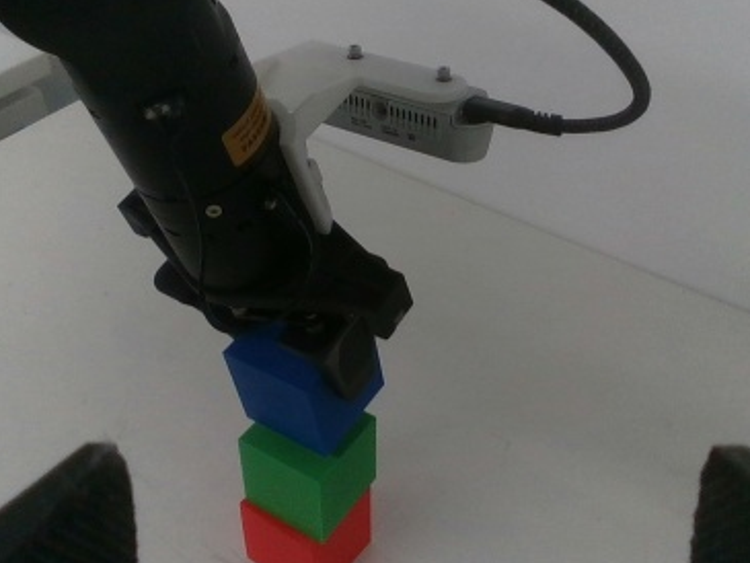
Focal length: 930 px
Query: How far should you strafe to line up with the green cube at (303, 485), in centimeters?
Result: left by 4.0
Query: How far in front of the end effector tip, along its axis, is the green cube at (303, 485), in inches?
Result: 10.9
